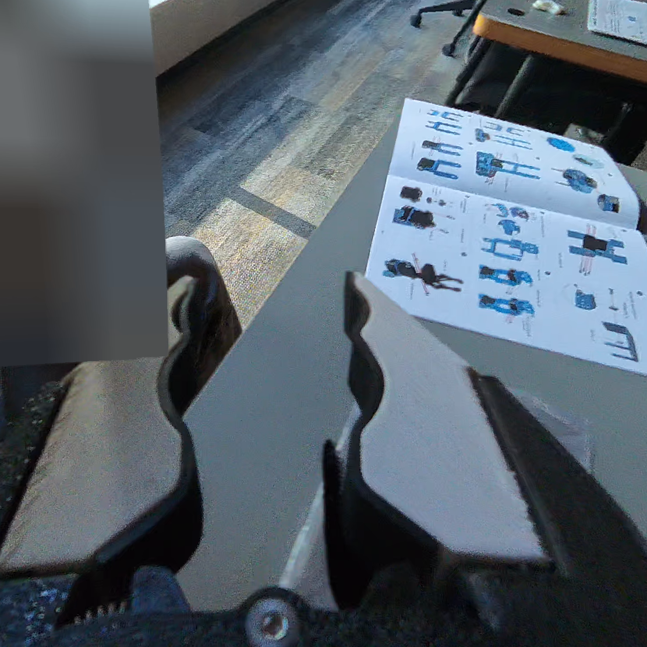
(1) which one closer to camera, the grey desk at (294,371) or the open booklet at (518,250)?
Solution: the grey desk
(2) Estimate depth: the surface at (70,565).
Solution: 5.8 centimetres
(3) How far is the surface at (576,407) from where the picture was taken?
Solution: 41.1 centimetres
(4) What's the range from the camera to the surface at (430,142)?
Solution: 62.1 centimetres
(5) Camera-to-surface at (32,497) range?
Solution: 6.6 centimetres
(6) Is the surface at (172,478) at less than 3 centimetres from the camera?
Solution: no
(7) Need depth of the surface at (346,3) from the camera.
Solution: 307.3 centimetres
